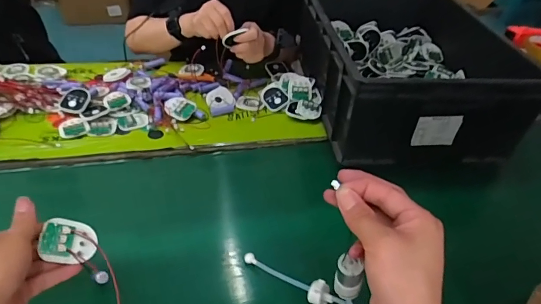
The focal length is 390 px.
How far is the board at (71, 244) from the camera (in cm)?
44.7
